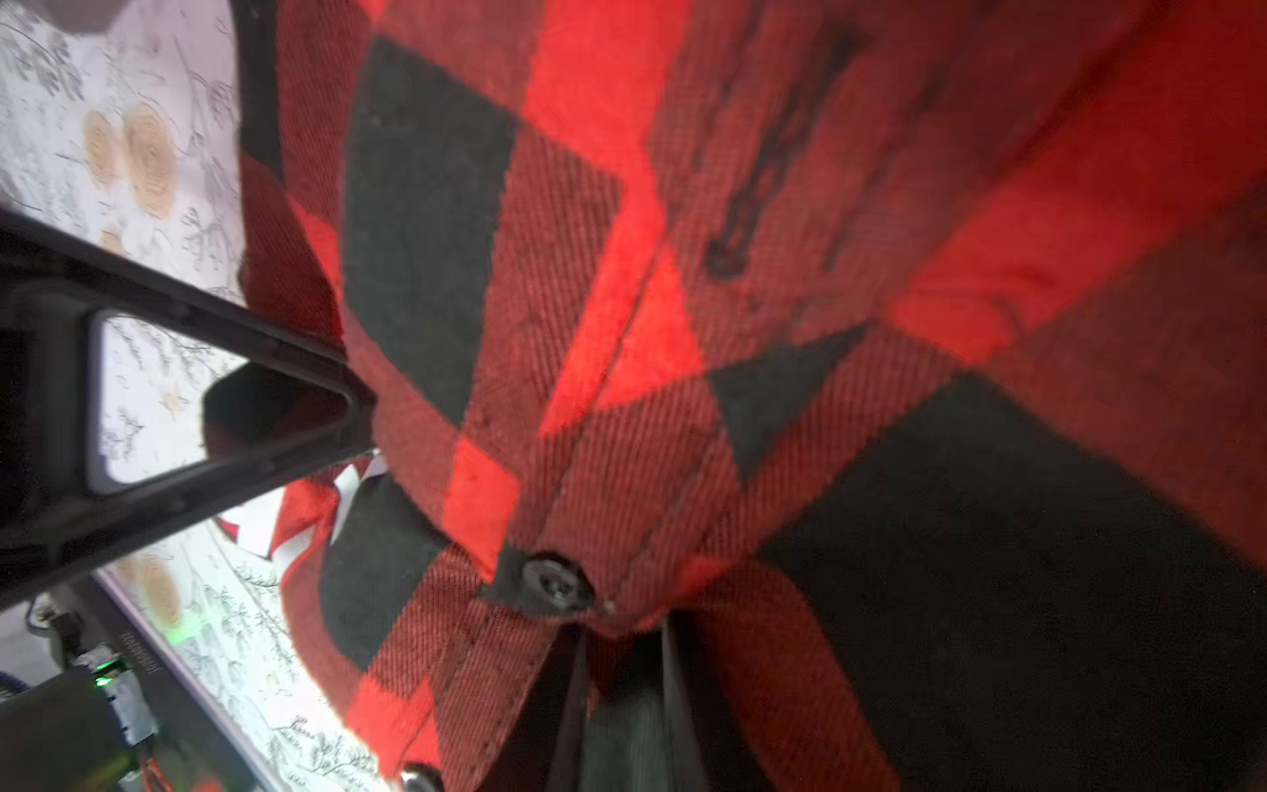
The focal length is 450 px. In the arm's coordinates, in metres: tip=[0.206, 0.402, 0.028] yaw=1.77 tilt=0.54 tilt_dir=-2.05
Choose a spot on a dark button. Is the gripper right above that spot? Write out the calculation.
Dark button: pixel (555, 582)
Going straight down, the gripper lands at: (622, 639)
Gap right in the picture ≈ -0.006 m
Gap up in the picture ≈ 0.019 m
Picture right, in the arm's axes = (cos(yaw), sin(yaw)) = (cos(1.77), sin(1.77)) = (-0.198, 0.980)
Picture up, in the arm's axes = (-sin(yaw), cos(yaw)) = (-0.980, -0.198)
Move = gap right · picture right + gap up · picture up = -0.006 · (-0.198, 0.980) + 0.019 · (-0.980, -0.198) = (-0.017, -0.010) m
Target = tip + move = (0.206, 0.402) + (-0.017, -0.010) = (0.189, 0.392) m
Distance to move = √((-0.017)² + (-0.010)²) = 0.01972 m
Lined up (within 0.02 m)? 0.01972 < 0.02, so yes
